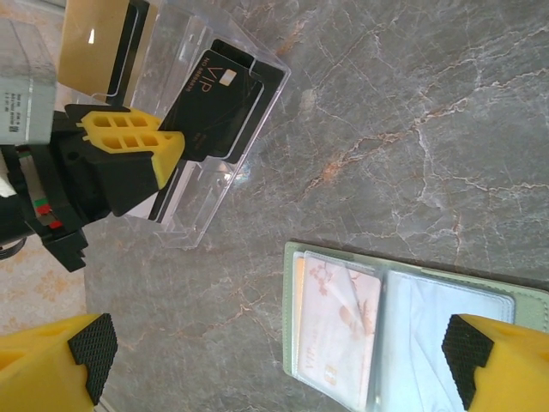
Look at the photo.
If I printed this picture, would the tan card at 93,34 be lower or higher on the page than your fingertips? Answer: Higher
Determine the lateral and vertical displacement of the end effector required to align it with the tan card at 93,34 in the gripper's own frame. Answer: Left: 13.3 centimeters, then up: 7.7 centimeters
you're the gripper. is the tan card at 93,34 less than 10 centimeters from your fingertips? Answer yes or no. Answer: No
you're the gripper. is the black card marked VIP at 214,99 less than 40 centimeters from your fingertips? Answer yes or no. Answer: Yes
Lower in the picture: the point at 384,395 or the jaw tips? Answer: The point at 384,395
